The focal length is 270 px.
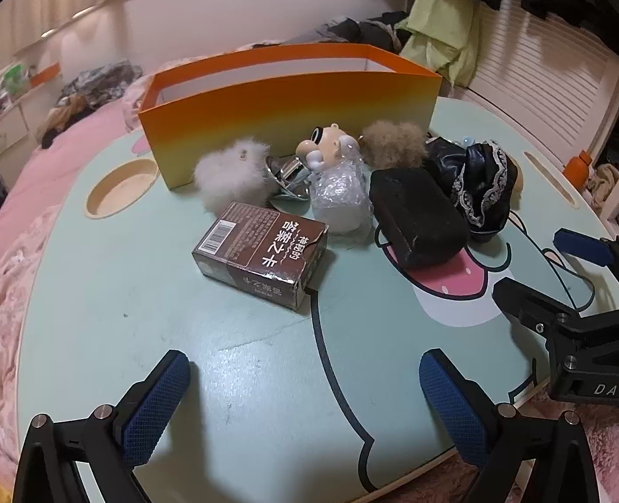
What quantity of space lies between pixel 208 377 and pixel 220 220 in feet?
0.245

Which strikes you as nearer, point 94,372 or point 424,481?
point 424,481

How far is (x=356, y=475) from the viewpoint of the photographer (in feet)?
0.252

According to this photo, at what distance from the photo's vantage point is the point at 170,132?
147 mm

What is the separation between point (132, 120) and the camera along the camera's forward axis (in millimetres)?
473

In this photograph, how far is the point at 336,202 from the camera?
0.128 m

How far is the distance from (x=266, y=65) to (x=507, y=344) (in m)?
0.315

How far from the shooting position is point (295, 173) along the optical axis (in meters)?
0.156

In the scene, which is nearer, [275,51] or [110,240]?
[110,240]

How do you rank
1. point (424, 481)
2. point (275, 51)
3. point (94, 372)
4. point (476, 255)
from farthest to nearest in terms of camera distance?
point (275, 51)
point (476, 255)
point (94, 372)
point (424, 481)

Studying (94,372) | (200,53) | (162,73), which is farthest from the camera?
(200,53)

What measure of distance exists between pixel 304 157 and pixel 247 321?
0.340ft

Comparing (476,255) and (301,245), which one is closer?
(301,245)

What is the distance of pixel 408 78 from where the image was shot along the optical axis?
17.6cm

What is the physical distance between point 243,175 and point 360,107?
4.38 inches

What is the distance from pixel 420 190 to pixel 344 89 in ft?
0.314

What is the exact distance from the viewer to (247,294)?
12.8cm

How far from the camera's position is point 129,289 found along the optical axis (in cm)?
12.9

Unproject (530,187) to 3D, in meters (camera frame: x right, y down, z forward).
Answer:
(0.226, -0.072, 0.206)

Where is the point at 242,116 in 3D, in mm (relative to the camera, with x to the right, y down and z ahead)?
(-43, -90, 160)

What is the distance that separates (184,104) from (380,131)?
12.2 centimetres

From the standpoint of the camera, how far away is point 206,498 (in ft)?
0.221

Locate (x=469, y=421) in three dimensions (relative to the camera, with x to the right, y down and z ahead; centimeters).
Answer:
(4.9, 5.0, 5.9)
